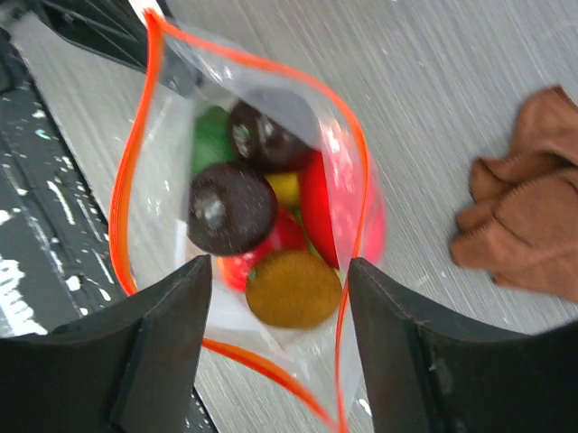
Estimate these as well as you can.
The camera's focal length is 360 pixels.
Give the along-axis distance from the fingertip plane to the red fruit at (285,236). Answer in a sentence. For the fingertips to be even with the red fruit at (285,236), the arm must advance 71 mm.
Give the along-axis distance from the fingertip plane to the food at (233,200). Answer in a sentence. For the fingertips to be even with the food at (233,200), the arm must advance 68 mm.
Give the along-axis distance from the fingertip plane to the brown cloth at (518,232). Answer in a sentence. For the fingertips to be even with the brown cloth at (518,232), the arm must advance 131 mm.
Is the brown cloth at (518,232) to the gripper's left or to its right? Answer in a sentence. Relative to the gripper, the brown cloth at (518,232) is on the right.
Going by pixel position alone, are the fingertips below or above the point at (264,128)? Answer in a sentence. In the image, the fingertips are below the point at (264,128).
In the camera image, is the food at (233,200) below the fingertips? No.
